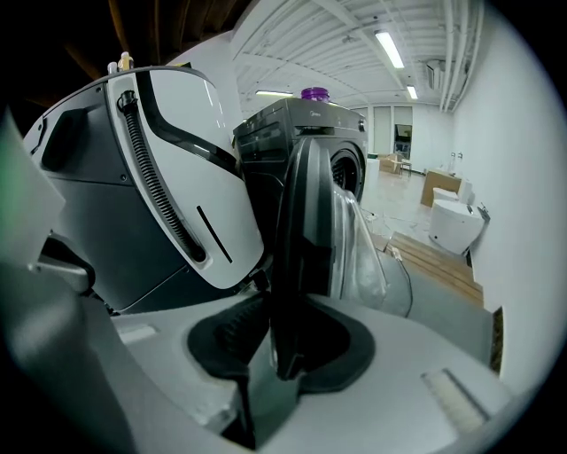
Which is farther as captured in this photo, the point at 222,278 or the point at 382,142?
the point at 382,142

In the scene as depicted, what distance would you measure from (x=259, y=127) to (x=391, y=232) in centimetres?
172.0

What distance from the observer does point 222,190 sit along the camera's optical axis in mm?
401

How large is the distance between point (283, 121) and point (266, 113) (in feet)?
0.345

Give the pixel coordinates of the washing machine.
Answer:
(305, 133)

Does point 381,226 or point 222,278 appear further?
point 381,226

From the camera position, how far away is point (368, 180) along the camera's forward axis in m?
2.518

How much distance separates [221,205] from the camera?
40.7 cm

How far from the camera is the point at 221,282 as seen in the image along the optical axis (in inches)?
17.48

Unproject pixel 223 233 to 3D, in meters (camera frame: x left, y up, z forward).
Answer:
(0.204, -0.024, 0.427)

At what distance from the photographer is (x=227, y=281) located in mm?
465

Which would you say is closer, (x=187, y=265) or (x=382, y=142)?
(x=187, y=265)

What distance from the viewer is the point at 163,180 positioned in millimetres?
249

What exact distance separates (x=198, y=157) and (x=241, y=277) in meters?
0.462

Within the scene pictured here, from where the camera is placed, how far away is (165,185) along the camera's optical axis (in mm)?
256

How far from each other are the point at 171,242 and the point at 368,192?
3.042 m

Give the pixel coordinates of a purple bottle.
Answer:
(314, 93)

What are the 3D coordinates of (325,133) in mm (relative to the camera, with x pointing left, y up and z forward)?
(-149, 335, 411)

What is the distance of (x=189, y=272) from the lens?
1.147 feet
